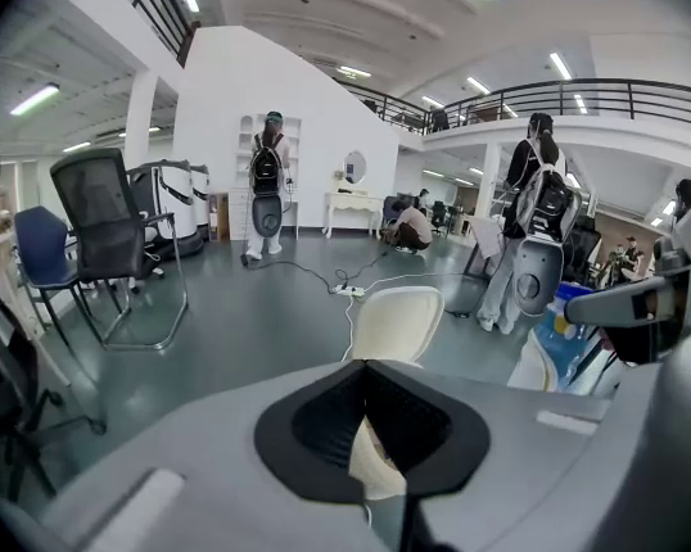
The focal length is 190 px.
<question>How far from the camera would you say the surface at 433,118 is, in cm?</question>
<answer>around 448.8 cm</answer>
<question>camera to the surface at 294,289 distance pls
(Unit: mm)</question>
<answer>around 1564 mm</answer>
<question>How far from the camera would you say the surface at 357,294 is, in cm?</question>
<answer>around 153.4 cm</answer>
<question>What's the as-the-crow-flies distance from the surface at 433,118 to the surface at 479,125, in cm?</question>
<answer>around 223.2 cm</answer>
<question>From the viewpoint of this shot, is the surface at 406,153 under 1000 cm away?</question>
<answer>yes</answer>
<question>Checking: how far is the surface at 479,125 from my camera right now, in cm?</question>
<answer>around 290.0 cm</answer>
